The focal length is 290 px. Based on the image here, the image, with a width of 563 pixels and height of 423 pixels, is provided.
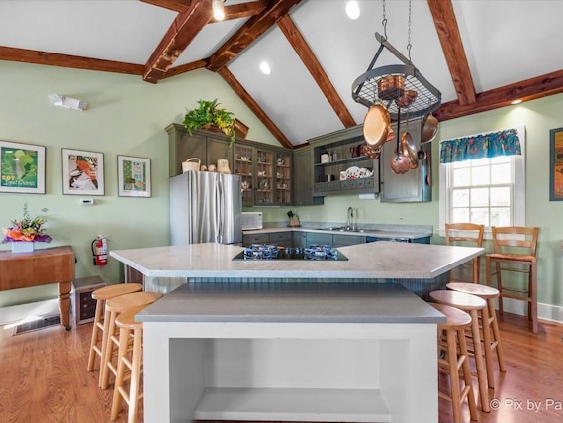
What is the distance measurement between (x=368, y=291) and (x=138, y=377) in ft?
4.50

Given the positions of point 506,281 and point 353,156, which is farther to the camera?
point 353,156

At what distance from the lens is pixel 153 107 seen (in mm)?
4169

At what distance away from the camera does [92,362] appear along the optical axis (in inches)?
87.9

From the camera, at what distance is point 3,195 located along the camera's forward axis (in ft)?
10.3

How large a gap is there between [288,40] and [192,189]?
240cm

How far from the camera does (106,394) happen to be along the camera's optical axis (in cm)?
195

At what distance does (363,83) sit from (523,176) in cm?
271

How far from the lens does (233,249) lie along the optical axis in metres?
2.32

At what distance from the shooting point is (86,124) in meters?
3.63

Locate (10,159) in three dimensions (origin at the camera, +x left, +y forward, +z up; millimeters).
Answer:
(2900, 3161, 552)

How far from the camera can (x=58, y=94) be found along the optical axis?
3.44m

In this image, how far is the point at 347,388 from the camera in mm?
1772

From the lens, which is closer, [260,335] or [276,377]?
[260,335]

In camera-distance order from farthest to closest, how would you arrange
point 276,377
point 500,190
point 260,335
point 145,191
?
point 145,191
point 500,190
point 276,377
point 260,335

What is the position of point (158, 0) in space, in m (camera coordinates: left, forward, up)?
(1.09, 2.60, 1.88)

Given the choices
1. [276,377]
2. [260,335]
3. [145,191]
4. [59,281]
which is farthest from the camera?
[145,191]

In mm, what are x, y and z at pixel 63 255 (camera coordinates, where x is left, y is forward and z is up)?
(2154, 2913, -431)

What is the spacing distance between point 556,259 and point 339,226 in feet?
9.39

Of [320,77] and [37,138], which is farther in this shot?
[320,77]

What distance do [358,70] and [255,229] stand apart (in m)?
2.85

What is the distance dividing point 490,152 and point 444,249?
1848 millimetres

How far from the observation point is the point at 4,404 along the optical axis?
1860 mm
